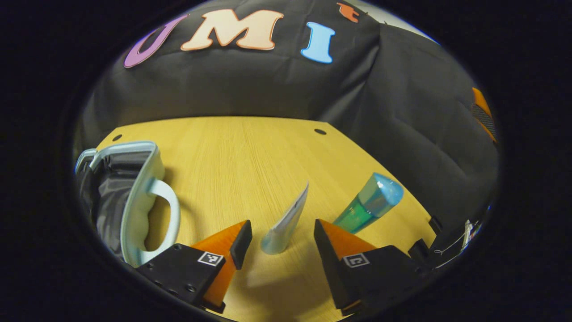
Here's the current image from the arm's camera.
1. distance camera the blue cap at (371,203)
Seen from the camera, the blue cap at (371,203) lies at a depth of 0.116 m.
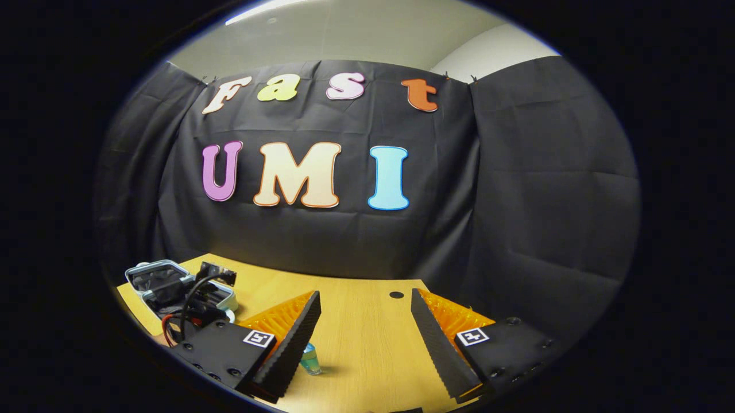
2. distance camera the spot at (286,160)
Seen from the camera, the spot at (286,160) lies at a depth of 0.710 m.
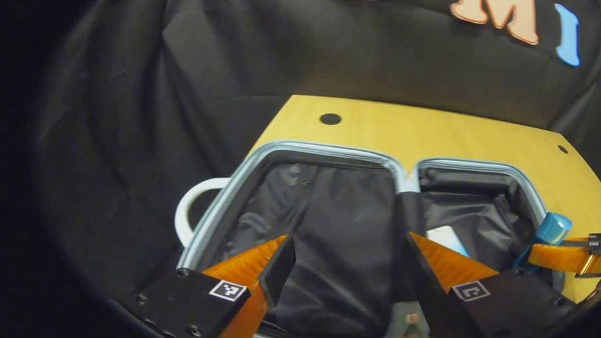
3. distance camera the small suitcase at (297,149)
Seen from the camera, the small suitcase at (297,149) lies at a depth of 0.328 m.
